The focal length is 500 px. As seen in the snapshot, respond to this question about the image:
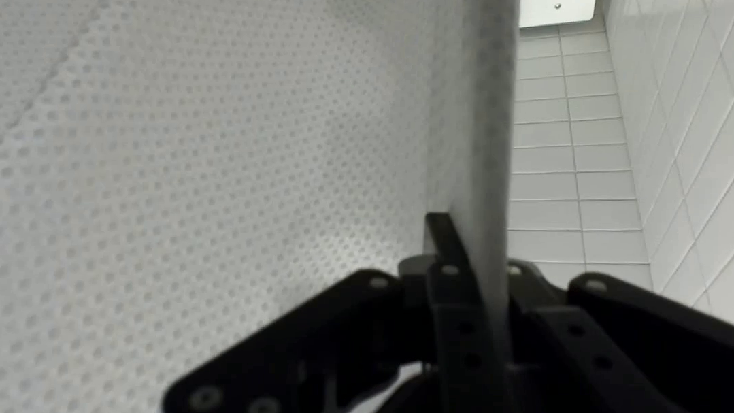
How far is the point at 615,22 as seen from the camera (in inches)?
48.06

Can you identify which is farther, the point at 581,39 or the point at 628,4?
the point at 581,39

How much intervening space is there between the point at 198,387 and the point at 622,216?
1.127 m

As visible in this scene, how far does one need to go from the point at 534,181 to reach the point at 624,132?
0.240m

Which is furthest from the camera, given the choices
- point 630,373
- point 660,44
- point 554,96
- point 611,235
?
point 554,96

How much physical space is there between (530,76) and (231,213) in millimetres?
1251

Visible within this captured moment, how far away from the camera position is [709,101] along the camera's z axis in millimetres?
671

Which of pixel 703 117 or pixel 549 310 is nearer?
pixel 549 310

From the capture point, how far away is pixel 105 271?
0.718ft

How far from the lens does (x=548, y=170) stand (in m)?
1.164

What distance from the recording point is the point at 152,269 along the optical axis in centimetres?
22.4

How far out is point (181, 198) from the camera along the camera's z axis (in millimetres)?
237

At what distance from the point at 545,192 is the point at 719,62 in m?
0.523

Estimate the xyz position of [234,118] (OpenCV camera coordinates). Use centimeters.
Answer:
(-6.9, -4.5, 25.6)

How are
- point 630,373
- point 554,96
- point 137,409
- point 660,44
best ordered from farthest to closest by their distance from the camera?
point 554,96, point 660,44, point 137,409, point 630,373

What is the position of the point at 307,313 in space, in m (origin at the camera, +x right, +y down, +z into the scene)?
(-0.013, 0.023, 0.107)

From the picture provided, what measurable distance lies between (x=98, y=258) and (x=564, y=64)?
133.5 centimetres

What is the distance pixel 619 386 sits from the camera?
0.266ft

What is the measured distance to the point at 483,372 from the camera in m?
0.085

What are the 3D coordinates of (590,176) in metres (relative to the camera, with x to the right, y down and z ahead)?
(0.502, -0.068, 1.127)

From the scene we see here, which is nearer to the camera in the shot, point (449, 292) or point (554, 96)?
point (449, 292)

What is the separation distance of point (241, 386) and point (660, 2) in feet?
3.325

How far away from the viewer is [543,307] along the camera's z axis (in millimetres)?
106
